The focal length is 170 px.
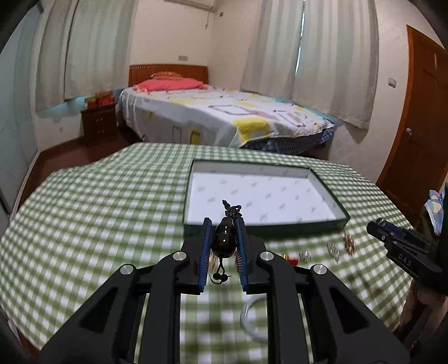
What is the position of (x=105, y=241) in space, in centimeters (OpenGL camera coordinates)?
(-19.5, -10.0, -22.2)

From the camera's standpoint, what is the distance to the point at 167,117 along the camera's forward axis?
37.16 inches

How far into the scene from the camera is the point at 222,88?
247.5 cm

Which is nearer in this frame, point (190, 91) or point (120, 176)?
point (120, 176)

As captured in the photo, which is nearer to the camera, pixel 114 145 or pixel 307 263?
pixel 307 263

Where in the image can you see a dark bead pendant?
(224, 238)

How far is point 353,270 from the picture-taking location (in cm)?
21.0

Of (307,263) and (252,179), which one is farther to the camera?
(252,179)

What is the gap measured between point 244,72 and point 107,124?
1873 mm

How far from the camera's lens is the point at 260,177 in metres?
0.438

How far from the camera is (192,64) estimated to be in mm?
2352

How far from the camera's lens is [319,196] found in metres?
0.394

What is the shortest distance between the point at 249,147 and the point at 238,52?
7.285 ft

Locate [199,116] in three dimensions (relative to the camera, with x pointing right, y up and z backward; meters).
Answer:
(-0.110, 0.294, -0.743)

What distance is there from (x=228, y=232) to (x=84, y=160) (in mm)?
1918

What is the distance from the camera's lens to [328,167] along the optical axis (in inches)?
23.37

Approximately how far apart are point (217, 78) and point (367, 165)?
8.154 ft

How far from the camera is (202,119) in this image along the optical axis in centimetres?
73.6
